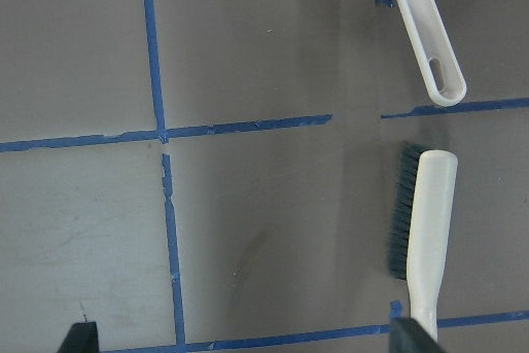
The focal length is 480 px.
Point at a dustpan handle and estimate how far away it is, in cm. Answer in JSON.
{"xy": [437, 61], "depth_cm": 44.4}
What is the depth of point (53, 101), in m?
0.51
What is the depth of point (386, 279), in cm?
52.9
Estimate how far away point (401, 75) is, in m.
0.51
